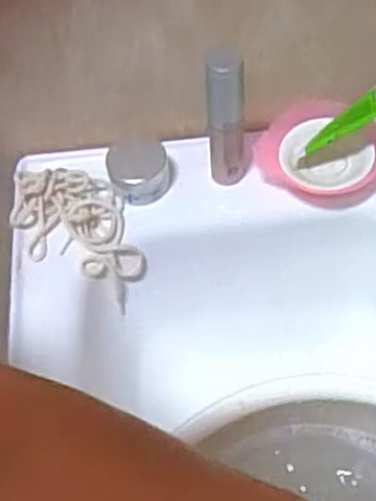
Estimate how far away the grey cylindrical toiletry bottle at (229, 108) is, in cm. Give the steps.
Edges: (222, 48), (230, 185)
Real span ≈ 12.5 cm
Apparent span = √((230 - 222)² + (185 - 48)²) = 137 px
Focal length ≈ 690 px
Depth = focal length · real span / apparent span = 690 · 12.5 / 137 = 63.0 cm
